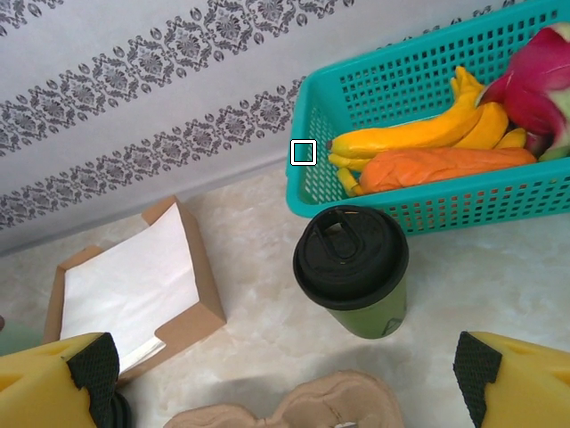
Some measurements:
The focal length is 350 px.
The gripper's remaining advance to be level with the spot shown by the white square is 12 inches.
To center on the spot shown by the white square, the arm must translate right.
